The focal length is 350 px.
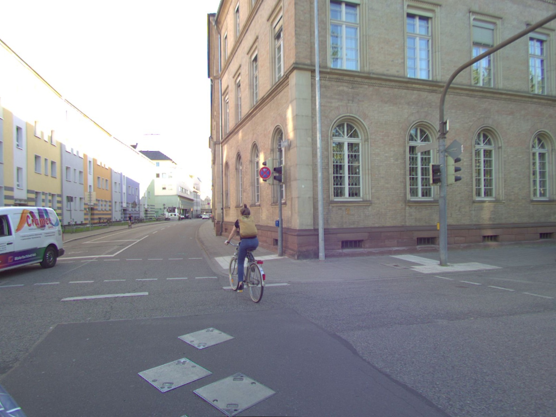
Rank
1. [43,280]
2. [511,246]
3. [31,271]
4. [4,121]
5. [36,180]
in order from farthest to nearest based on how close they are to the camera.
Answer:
[36,180]
[4,121]
[511,246]
[31,271]
[43,280]

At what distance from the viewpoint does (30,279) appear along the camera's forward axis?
25.9 ft

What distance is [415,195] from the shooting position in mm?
13146

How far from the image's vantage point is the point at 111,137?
47.2 m

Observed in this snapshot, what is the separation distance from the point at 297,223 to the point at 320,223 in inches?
34.7

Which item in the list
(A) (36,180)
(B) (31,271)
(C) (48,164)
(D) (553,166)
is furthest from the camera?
(C) (48,164)

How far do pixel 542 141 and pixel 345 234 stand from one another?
33.5ft

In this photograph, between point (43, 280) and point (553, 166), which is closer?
point (43, 280)

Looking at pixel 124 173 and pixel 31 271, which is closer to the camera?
pixel 31 271

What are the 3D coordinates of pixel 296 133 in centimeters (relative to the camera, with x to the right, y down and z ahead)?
(57, -229, 1090)

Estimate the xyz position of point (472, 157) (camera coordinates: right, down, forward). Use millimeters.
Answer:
(7264, -1851, 13369)

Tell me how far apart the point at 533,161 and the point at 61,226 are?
1775cm

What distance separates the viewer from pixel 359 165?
1225 centimetres

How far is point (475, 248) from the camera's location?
43.1 ft

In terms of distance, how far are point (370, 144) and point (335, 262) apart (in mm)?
4245

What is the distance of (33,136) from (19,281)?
22.9 metres

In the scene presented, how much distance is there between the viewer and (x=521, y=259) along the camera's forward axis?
36.7 ft

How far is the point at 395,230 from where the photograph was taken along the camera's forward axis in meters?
12.0

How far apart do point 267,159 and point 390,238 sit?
17.9ft

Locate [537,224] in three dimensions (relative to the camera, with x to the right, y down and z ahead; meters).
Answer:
(10.29, 0.61, 14.33)

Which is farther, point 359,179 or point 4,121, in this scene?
point 4,121

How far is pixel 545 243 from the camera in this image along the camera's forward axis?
47.5ft

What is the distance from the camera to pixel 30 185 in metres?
24.8
